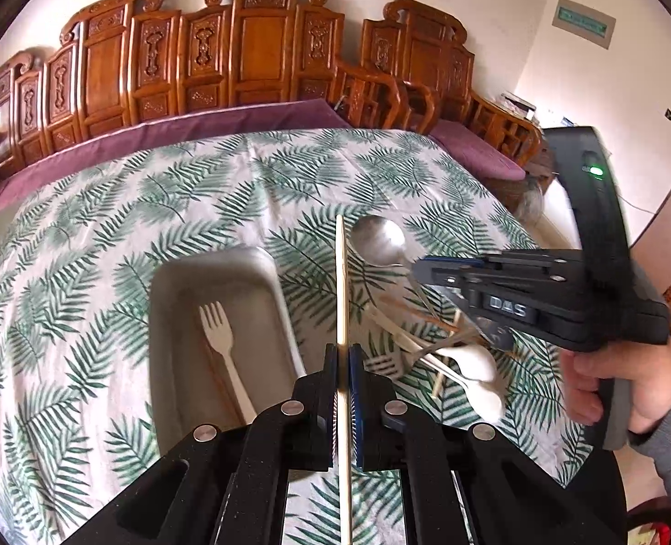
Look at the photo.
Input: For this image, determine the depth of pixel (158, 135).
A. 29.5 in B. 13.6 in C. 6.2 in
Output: A
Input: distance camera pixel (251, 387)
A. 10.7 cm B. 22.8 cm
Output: B
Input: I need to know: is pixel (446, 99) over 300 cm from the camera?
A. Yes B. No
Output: B
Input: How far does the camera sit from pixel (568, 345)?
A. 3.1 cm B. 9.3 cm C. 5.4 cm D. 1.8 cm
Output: B
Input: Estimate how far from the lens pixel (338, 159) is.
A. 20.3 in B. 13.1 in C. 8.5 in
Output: A
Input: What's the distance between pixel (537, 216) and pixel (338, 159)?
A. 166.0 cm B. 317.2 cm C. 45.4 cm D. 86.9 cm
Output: A
